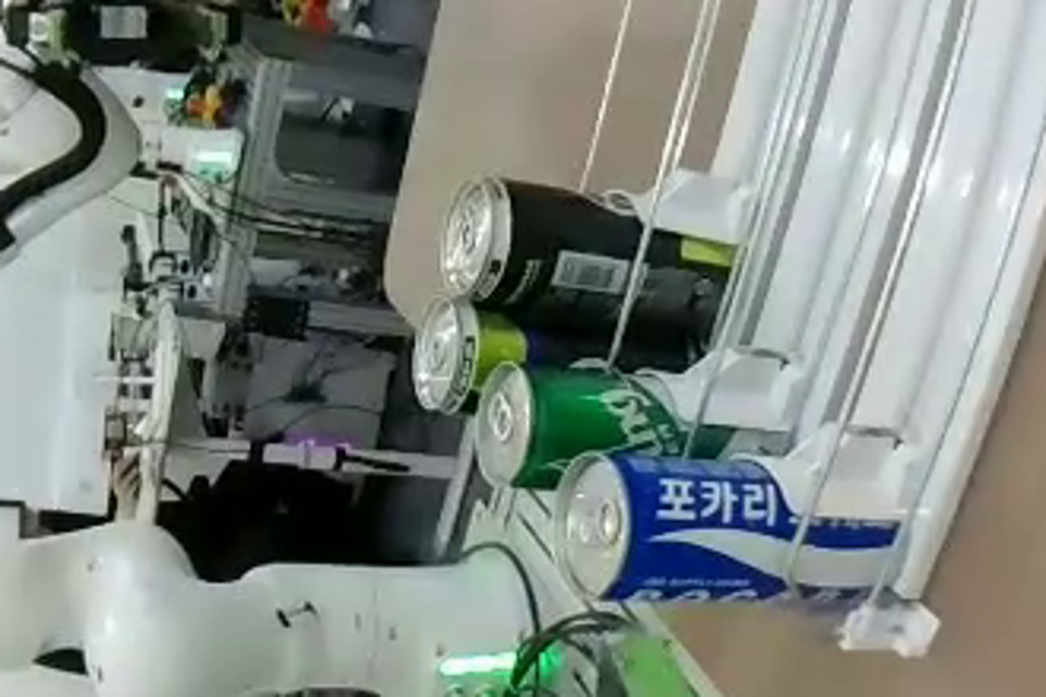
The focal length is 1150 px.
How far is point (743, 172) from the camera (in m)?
0.542
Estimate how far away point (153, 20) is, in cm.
74.0
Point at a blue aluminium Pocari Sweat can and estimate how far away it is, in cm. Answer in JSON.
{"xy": [651, 524], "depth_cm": 37.4}
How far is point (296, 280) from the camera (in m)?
3.056
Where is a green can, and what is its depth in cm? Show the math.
Pixel: (543, 419)
Edges: (476, 425), (682, 435)
Apparent size = √((682 - 476)² + (435 - 425)²) = 206 px
True size ≈ 8.6 cm
Depth = focal length · true size / apparent size = 1150 · 8.6 / 206 = 48.0 cm
